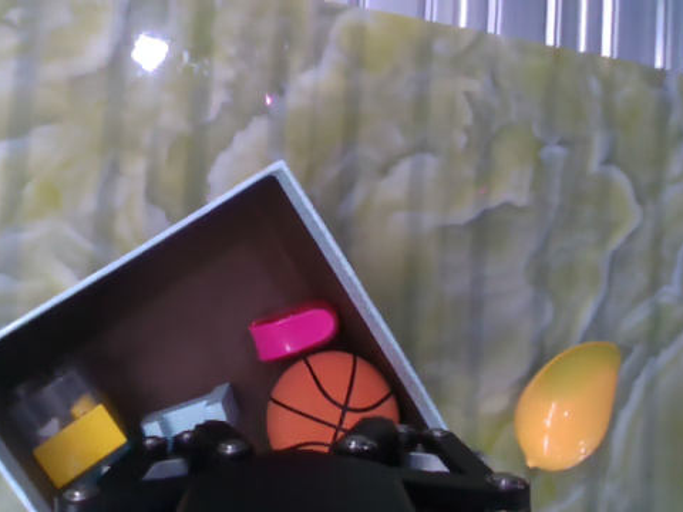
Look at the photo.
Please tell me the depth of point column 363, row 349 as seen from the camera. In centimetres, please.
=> 29.7 cm.
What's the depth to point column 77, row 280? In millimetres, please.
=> 288 mm.
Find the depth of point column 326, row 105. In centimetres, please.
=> 33.0 cm.
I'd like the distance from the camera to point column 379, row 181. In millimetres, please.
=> 339 mm.
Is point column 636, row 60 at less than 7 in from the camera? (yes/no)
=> No.
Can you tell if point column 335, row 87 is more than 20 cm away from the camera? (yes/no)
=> Yes.
